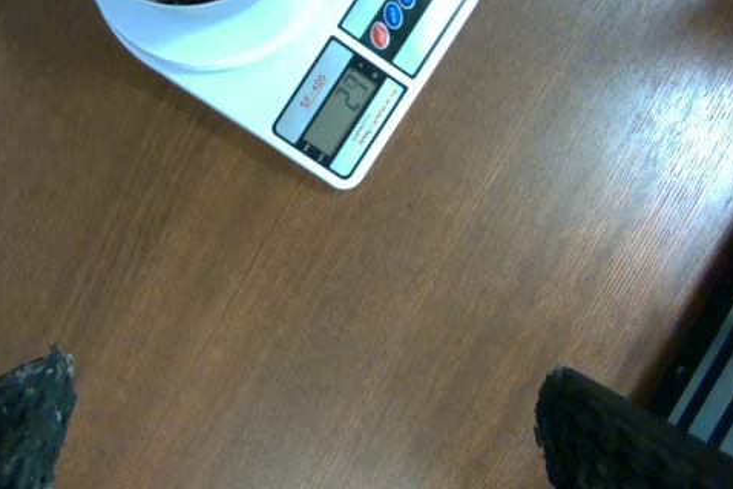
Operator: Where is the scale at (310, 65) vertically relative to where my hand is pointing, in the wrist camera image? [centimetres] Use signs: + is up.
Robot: 2.2
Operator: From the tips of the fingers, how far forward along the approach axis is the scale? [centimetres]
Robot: 23.2
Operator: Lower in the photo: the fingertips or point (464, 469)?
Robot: point (464, 469)
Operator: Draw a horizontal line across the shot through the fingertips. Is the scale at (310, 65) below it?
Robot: no
